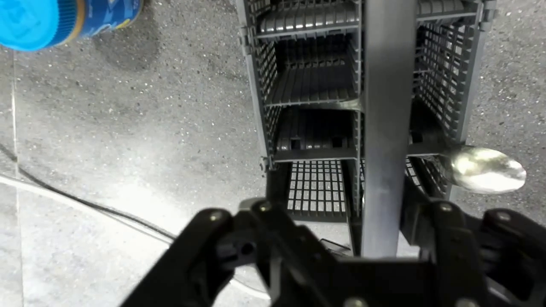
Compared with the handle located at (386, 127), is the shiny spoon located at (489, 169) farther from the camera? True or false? true
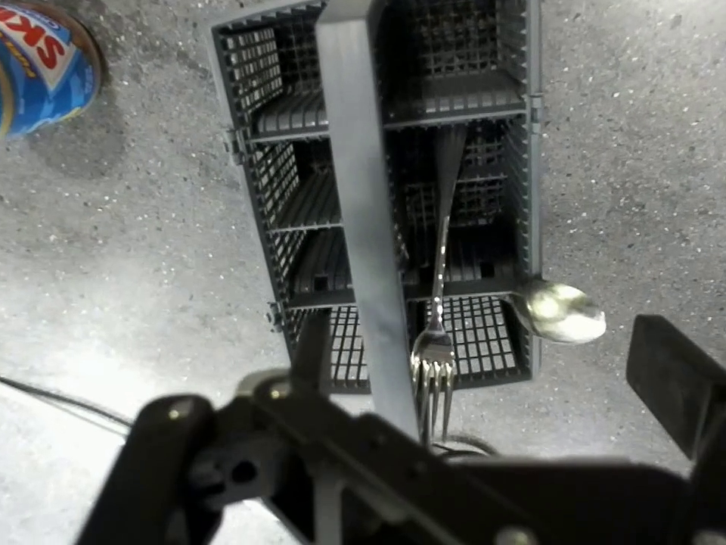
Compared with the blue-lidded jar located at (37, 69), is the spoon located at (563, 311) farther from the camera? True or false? false
